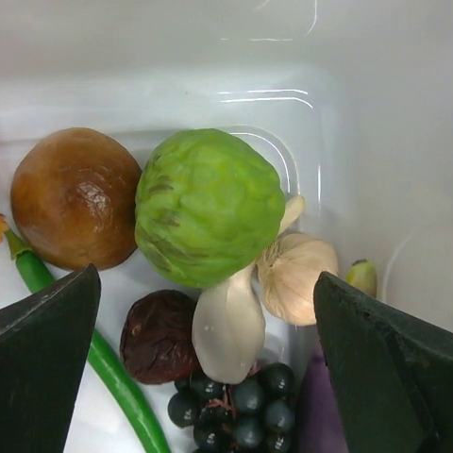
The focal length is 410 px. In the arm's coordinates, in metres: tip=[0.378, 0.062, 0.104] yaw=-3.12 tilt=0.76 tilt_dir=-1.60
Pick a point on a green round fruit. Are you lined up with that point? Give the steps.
Green round fruit: pixel (209, 193)
Where the gripper would land if it went straight down: (203, 268)
Offset right in the image ≈ 0.003 m
Offset up in the image ≈ 0.032 m
Image right, in the arm's axes = (cos(yaw), sin(yaw)) = (cos(-3.12), sin(-3.12)) = (-1.000, -0.022)
Image up, in the arm's axes = (-sin(yaw), cos(yaw)) = (0.022, -1.000)
Move = offset right · image right + offset up · image up = 0.003 · (-1.000, -0.022) + 0.032 · (0.022, -1.000) = (-0.002, -0.032) m
New position = tip + move = (0.378, 0.062) + (-0.002, -0.032) = (0.376, 0.030) m
Distance to move = √((-0.002)² + (-0.032)²) = 0.032 m
Lined up (within 0.02 m)? 0.032 ≥ 0.02, so no
